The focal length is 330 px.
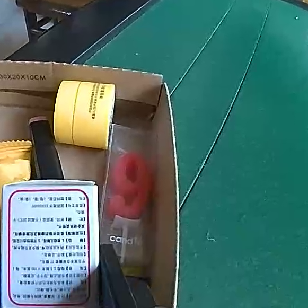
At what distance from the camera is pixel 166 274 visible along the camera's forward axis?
0.437 feet

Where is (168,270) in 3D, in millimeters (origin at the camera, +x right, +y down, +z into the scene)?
(8, 48, 133)

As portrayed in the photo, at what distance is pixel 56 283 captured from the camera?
0.10 m

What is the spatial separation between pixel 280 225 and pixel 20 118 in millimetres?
186

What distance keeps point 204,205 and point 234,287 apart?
54 millimetres

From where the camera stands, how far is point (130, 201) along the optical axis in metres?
0.17

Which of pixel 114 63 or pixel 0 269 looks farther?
pixel 114 63

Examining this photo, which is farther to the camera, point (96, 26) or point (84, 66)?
point (96, 26)

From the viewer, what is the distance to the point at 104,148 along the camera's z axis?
19.2 cm

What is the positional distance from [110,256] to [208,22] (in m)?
0.33

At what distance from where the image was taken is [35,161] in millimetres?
177

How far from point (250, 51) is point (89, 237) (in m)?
0.29

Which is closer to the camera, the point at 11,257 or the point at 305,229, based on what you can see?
the point at 11,257

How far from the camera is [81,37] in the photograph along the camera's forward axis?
1.000 ft

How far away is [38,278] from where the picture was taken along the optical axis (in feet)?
0.32

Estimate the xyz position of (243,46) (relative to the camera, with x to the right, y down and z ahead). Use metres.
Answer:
(0.102, -0.112, 0.332)

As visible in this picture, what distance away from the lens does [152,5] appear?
37.6 centimetres
